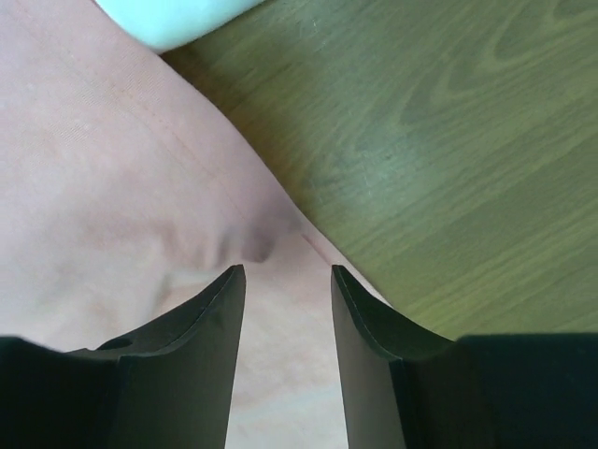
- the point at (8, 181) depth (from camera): 6.0 in
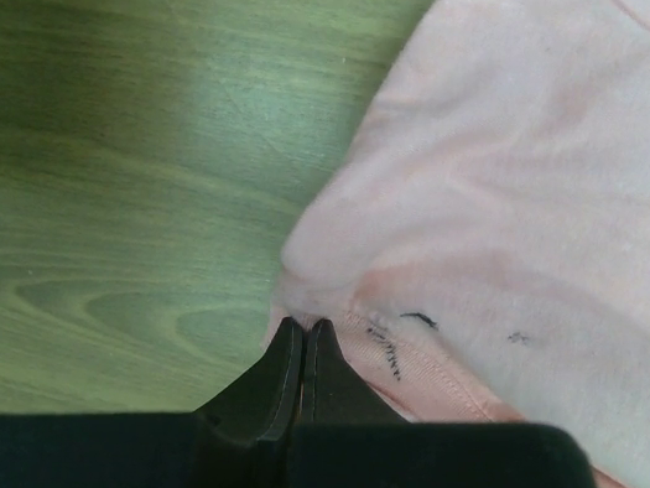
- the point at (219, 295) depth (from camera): 6.8 in
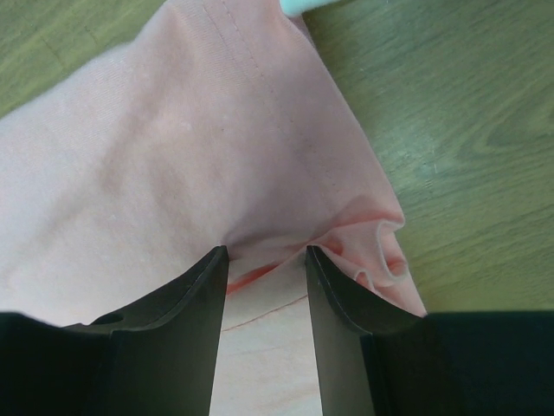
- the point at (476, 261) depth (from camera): 5.9 in
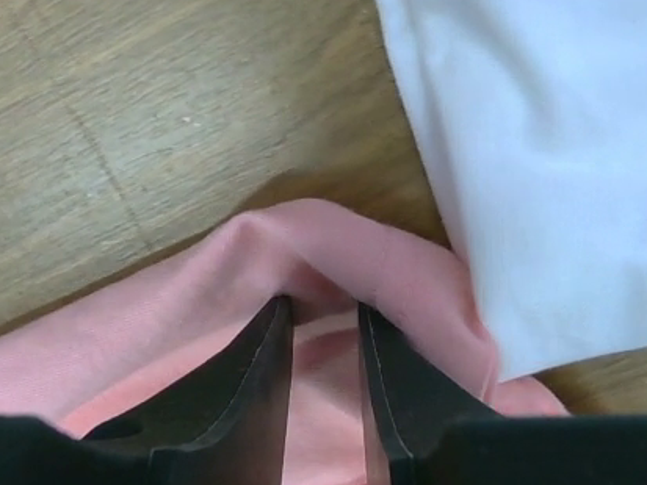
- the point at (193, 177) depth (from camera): 5.7 in
